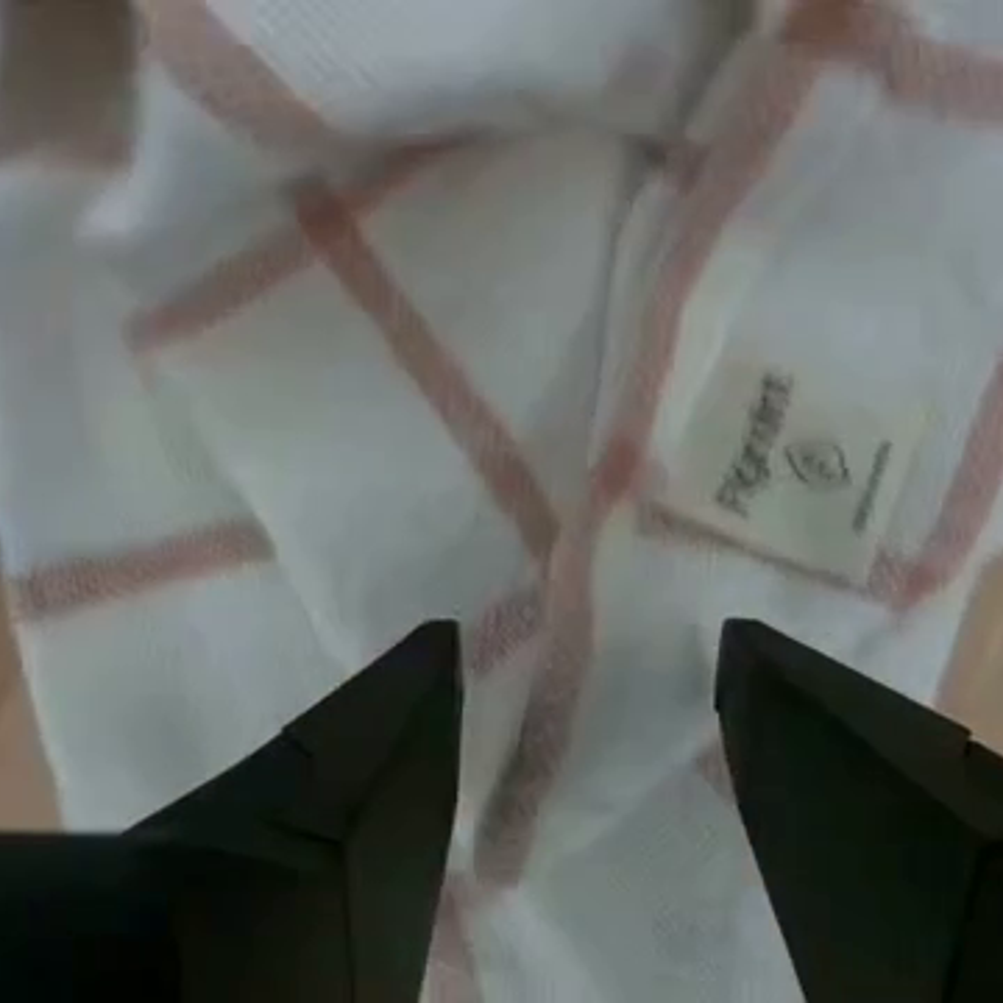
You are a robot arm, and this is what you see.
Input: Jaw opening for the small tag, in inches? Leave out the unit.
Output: 1.2
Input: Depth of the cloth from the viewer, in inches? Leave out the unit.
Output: 4.8
